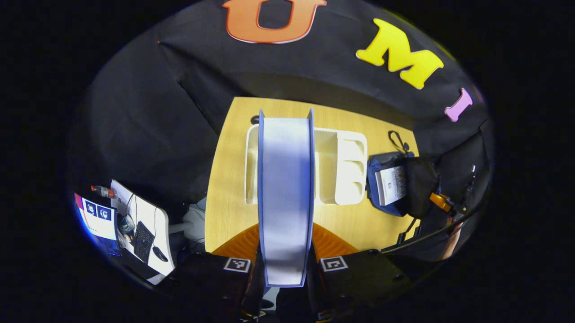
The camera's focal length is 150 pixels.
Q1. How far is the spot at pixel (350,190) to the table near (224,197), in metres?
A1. ~0.393 metres

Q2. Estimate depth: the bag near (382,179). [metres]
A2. ~0.461 metres

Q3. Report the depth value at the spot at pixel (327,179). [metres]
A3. ~0.408 metres

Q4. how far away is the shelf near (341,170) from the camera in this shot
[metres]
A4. ~0.349 metres

